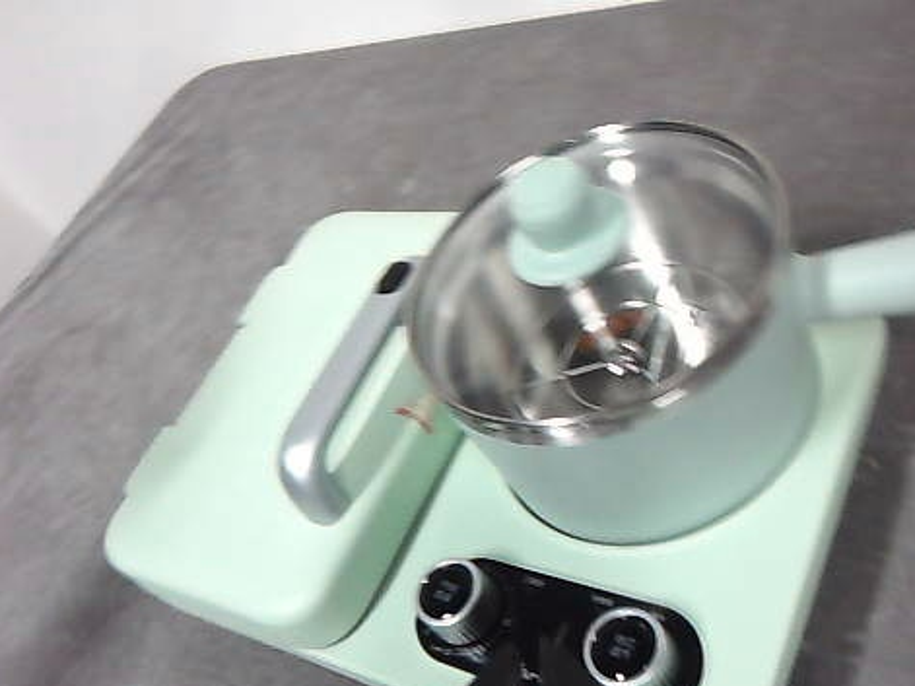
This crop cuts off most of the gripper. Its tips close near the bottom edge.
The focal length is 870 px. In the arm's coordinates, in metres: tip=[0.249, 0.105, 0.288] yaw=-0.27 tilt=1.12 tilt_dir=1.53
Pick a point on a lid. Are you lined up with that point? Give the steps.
Lid: at (599, 273)
Where the gripper would land if it went straight down: below the picture
Offset right in the picture: about -0.014 m
Offset up in the picture: about 0.210 m
Picture right, in the arm's axes = (cos(yaw), sin(yaw)) = (cos(-0.27), sin(-0.27)) = (0.964, -0.267)
Picture up, in the arm's axes = (-sin(yaw), cos(yaw)) = (0.267, 0.964)
Move = offset right * picture right + offset up * picture up = -0.014 * (0.964, -0.267) + 0.210 * (0.267, 0.964) = (0.043, 0.206) m
Goal = tip + move = (0.249, 0.105) + (0.043, 0.206) = (0.292, 0.311) m
Distance to move = sqrt(0.043^2 + 0.206^2) = 0.210 m
Lined up (within 0.02 m)? 0.210 >= 0.02, so no
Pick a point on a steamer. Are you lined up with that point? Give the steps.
Steamer: at (667, 457)
Where the gripper would land if it went straight down: below the picture
Offset right in the picture: about -0.008 m
Offset up in the picture: about 0.152 m
Picture right, in the arm's axes = (cos(yaw), sin(yaw)) = (cos(-0.27), sin(-0.27)) = (0.964, -0.267)
Picture up, in the arm's axes = (-sin(yaw), cos(yaw)) = (0.267, 0.964)
Move = offset right * picture right + offset up * picture up = -0.008 * (0.964, -0.267) + 0.152 * (0.267, 0.964) = (0.033, 0.149) m
Goal = tip + move = (0.249, 0.105) + (0.033, 0.149) = (0.282, 0.254) m
Distance to move = sqrt(0.033^2 + 0.149^2) = 0.153 m
Lined up (within 0.02 m)? 0.153 >= 0.02, so no
